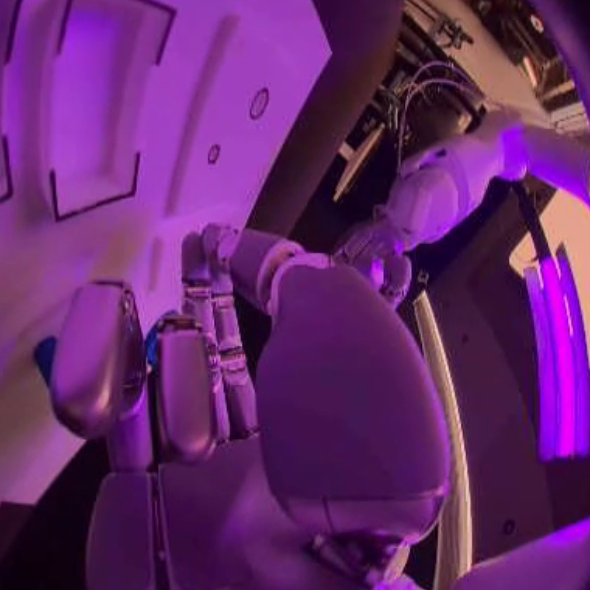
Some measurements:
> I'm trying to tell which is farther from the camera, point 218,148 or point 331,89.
point 331,89
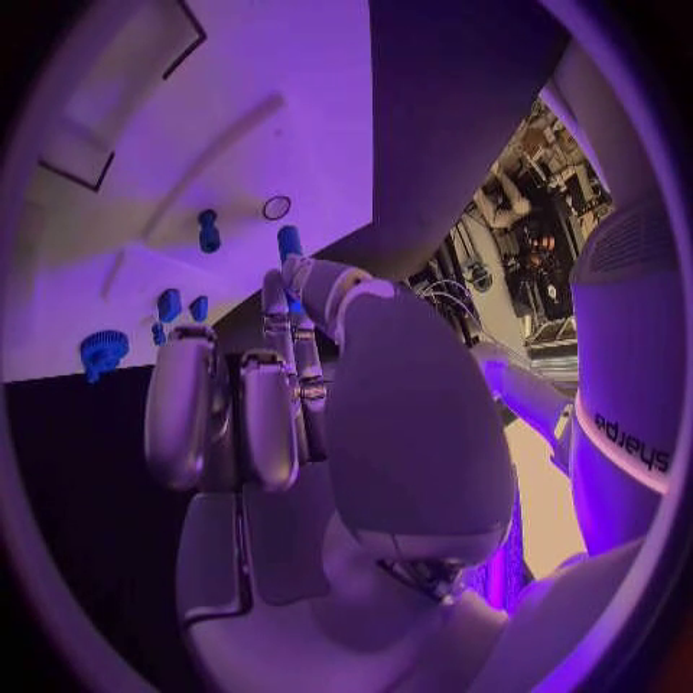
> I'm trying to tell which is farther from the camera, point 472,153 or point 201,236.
point 472,153
